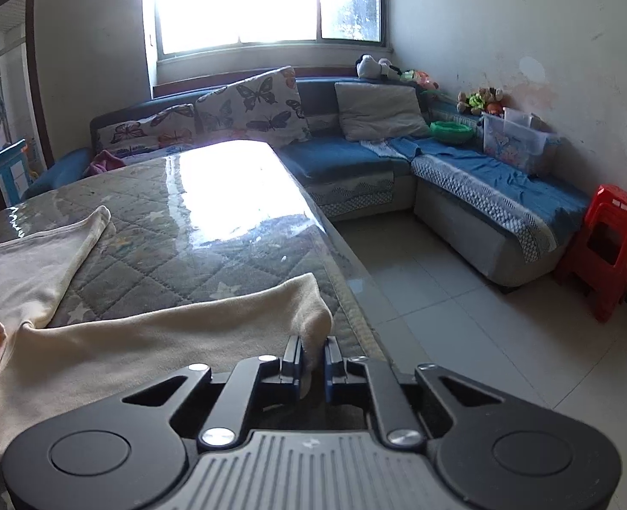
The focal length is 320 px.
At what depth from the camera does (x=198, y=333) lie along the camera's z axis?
6.94 inches

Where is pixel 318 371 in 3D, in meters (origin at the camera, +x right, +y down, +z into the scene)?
(0.002, 0.055, 0.143)

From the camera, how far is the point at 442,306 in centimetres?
111.6

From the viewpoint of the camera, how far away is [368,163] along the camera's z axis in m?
1.447

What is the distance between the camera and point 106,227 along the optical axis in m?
0.317

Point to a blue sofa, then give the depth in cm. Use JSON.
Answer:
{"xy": [354, 164], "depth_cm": 143.1}

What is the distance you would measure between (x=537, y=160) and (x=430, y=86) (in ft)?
3.568

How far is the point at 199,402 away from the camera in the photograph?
73 millimetres

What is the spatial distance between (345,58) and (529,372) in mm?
2678

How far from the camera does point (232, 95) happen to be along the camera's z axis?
1.591 m

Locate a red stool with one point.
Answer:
(610,245)

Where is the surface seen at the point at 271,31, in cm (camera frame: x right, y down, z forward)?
(-35.2, -190.4, 219.7)

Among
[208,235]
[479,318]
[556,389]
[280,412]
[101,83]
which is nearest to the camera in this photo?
[280,412]

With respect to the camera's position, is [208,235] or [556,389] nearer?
[208,235]

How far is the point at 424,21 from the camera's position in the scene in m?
1.911

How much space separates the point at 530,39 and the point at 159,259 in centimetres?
205.0

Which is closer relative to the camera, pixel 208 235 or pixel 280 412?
pixel 280 412

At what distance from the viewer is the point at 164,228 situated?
0.995 ft

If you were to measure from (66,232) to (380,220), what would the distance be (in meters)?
1.496
